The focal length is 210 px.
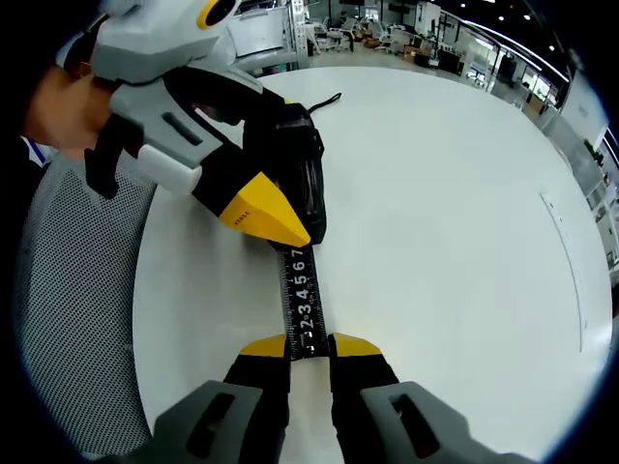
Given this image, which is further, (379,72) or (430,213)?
(379,72)

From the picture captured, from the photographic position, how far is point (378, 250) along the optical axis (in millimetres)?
150

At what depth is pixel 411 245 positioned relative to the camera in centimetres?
15.0

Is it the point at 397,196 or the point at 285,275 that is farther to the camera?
the point at 397,196

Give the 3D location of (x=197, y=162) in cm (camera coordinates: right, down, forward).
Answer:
(-4.9, -3.3, 7.4)

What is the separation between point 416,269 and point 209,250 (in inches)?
6.69

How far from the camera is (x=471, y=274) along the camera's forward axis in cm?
13.4

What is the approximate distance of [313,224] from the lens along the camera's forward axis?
131 mm

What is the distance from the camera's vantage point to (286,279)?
128mm

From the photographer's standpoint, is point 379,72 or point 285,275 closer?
point 285,275

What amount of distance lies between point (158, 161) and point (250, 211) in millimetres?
50

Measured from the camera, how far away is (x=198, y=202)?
187 mm

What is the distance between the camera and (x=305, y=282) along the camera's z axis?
0.416 feet

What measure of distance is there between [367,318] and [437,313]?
56 millimetres

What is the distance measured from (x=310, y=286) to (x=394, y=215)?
0.09 metres

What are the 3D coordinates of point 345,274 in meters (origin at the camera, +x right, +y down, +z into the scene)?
(0.024, 0.025, 0.144)

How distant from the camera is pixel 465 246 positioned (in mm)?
145

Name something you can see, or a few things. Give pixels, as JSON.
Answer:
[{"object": "grey mesh chair", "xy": [77, 318]}]
